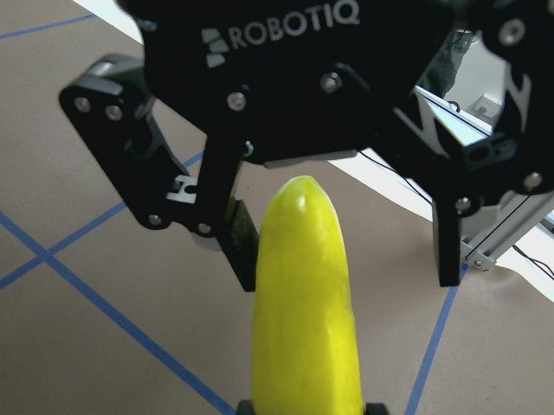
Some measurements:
Tell me the distance from the viewpoint to pixel <332, 231>. Give it in inches. Roughly is fine.
7
Which of pixel <138, 353> and pixel <543, 313> is the camera farther from?
pixel <543, 313>
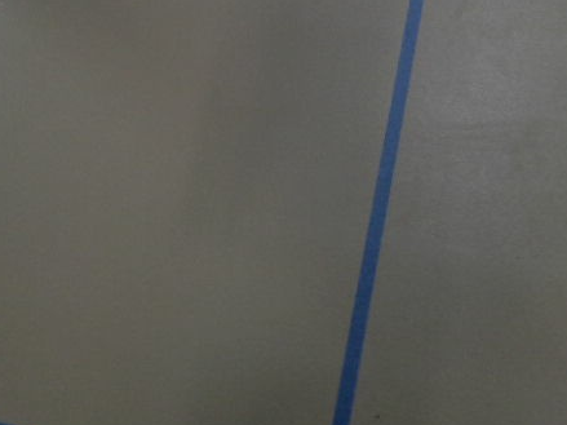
Tell me the distance from the viewpoint to pixel <129, 3>. Give it in inches. Roughly is fine.
18
Which of pixel <543, 420> and pixel <176, 182> is the camera farther from?
pixel <176, 182>
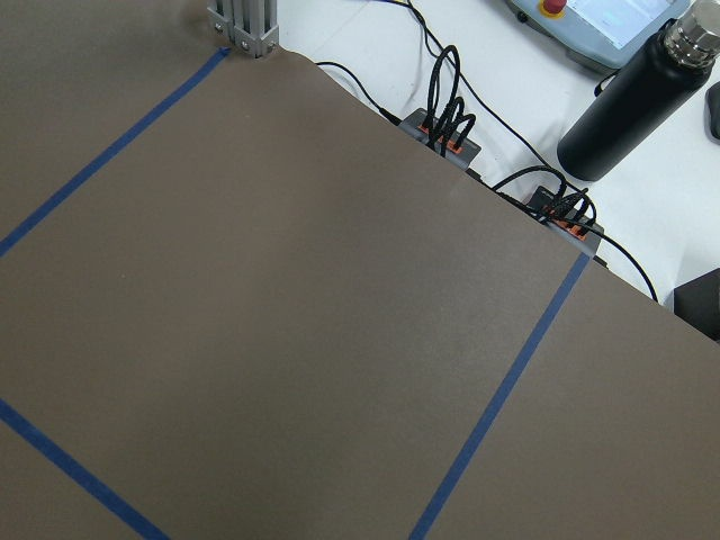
Tell me the distance from the viewpoint to pixel <558, 174>. Give it in inches. Roughly is fine.
22
Which of pixel <385, 147> and pixel <350, 442> is the camera farther from?
pixel <385, 147>
